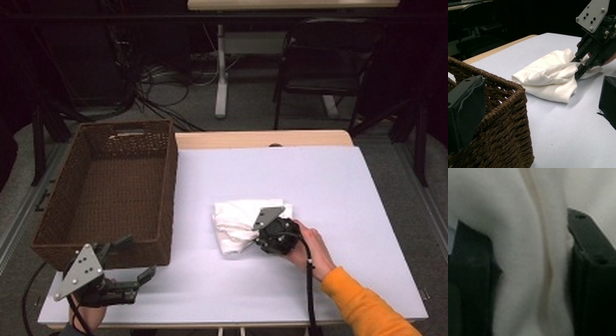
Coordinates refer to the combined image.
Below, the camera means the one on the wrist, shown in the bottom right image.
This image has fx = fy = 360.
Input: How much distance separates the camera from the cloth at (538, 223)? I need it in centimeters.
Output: Somewhere near 8.6 cm.
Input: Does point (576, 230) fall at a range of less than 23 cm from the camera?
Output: yes
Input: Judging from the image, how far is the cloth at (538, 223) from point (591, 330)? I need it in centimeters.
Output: About 2.7 cm, straight-line.
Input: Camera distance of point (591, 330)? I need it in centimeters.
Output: 8.4 cm.
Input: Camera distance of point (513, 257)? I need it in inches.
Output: Roughly 3.3 in.
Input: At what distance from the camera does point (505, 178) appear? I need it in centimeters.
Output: Approximately 8.2 cm.
